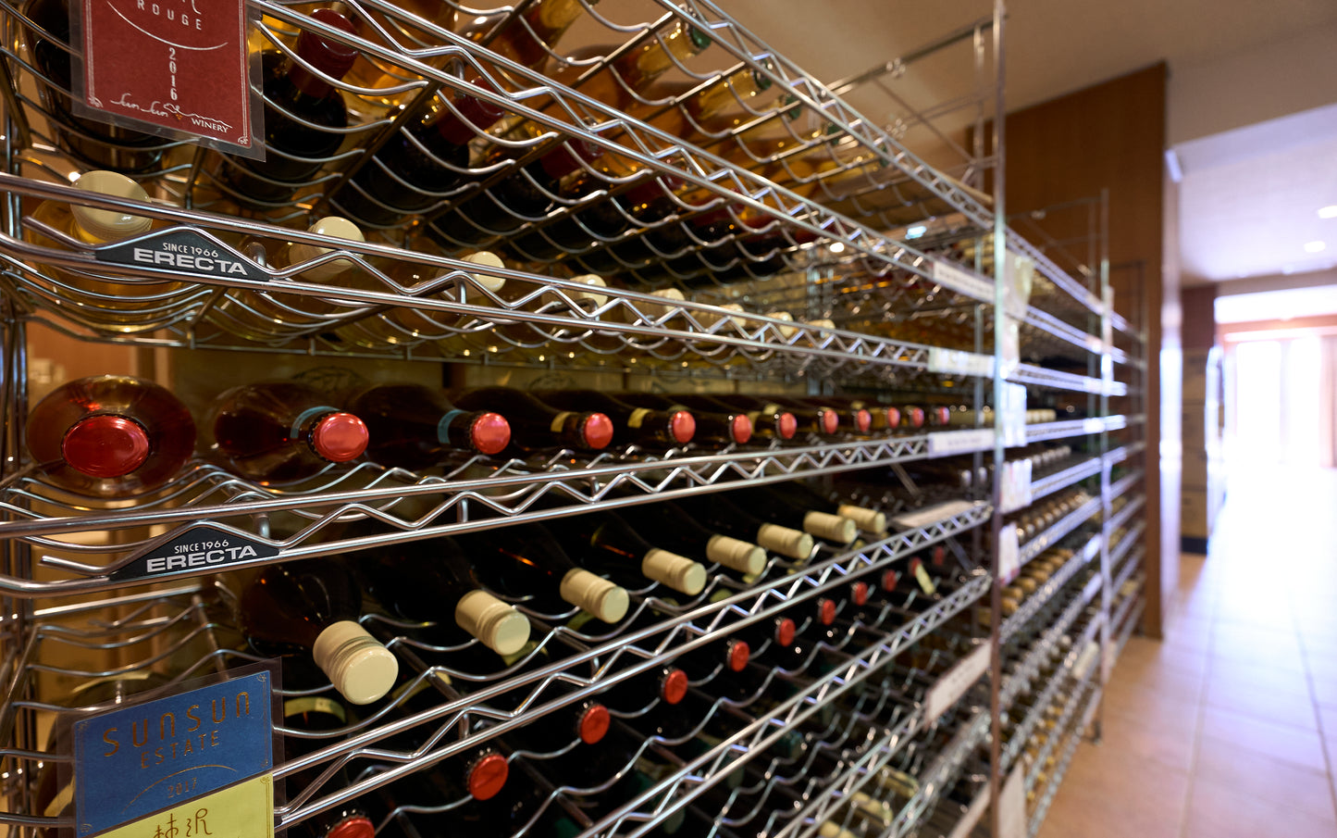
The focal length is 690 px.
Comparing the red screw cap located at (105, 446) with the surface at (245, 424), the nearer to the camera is the red screw cap located at (105, 446).
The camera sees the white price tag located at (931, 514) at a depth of 704 mm.
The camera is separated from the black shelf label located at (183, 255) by 249 mm.
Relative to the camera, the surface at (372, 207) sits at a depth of 411 mm.
